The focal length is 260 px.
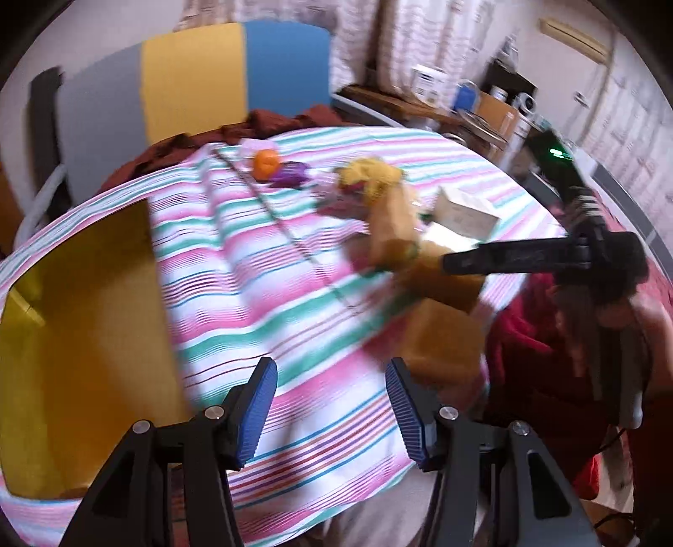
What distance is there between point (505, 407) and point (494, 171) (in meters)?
0.740

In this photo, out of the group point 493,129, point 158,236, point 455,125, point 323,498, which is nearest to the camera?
point 323,498

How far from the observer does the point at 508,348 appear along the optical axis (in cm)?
21.1

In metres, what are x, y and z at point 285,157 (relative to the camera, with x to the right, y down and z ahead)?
(-0.079, -0.240, 0.406)

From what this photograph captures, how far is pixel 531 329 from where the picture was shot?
21.9 cm

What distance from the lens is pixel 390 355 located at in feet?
0.678

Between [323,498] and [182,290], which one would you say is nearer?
[323,498]

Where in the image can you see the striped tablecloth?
(260, 269)

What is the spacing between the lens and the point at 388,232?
0.721 feet

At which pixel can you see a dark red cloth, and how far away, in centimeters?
(270,124), 61.8 centimeters

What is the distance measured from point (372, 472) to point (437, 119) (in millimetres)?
1353

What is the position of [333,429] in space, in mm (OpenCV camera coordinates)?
(2, 97, 167)

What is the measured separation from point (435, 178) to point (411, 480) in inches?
20.19

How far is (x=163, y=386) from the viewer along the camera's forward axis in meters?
0.118

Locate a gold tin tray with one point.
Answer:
[84,327]

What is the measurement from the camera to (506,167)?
1762mm

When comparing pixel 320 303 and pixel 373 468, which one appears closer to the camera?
pixel 373 468

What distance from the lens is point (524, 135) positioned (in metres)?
1.501

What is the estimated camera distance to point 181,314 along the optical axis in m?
0.202

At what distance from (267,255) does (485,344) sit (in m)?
0.245
